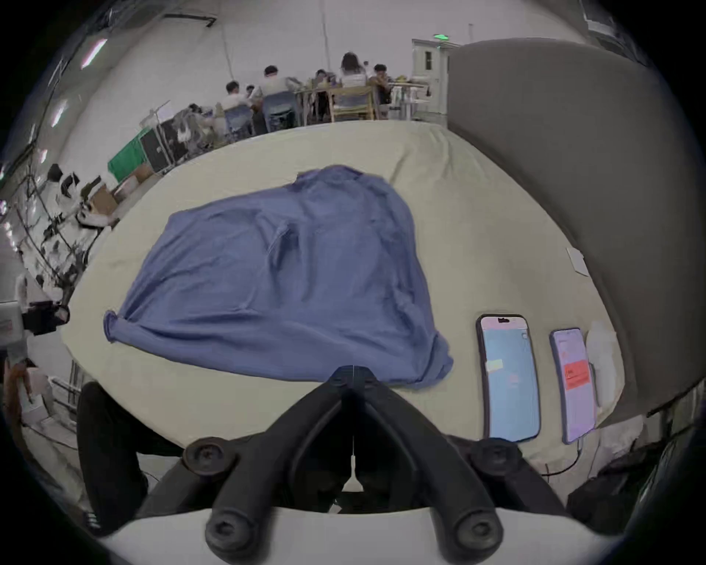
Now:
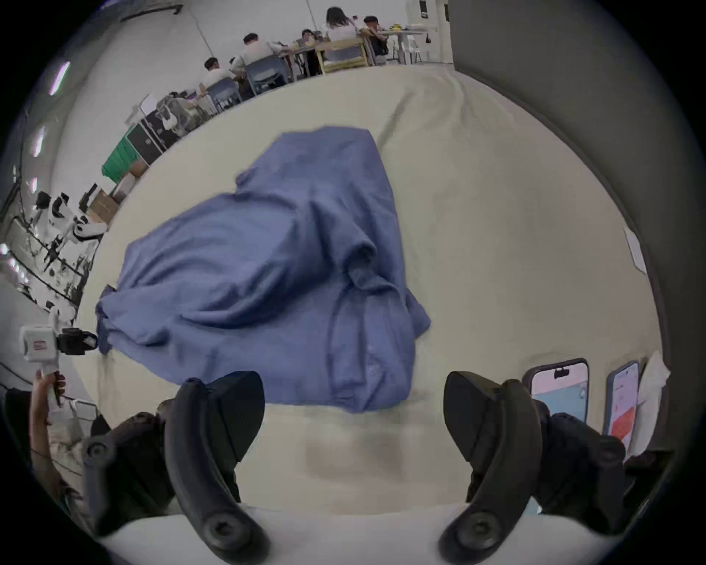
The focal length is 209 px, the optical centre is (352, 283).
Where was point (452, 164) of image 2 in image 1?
[430, 204]
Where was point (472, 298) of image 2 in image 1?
[437, 277]
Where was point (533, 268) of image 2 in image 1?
[479, 265]
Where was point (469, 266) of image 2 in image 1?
[436, 261]
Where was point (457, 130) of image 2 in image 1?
[438, 180]
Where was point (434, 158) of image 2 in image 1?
[418, 199]
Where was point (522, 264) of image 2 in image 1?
[471, 262]
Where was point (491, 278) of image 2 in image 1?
[450, 268]
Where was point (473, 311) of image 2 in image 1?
[438, 284]
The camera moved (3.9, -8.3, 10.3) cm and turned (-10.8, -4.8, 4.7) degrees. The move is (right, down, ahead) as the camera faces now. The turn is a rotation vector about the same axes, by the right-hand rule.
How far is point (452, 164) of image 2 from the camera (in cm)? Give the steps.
In image 1: (430, 204)
Lens distortion: too large to triangulate
Depth by eye ≈ 23.1 cm
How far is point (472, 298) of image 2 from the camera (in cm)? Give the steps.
In image 1: (437, 277)
Lens distortion: too large to triangulate
Depth by eye ≈ 16.0 cm
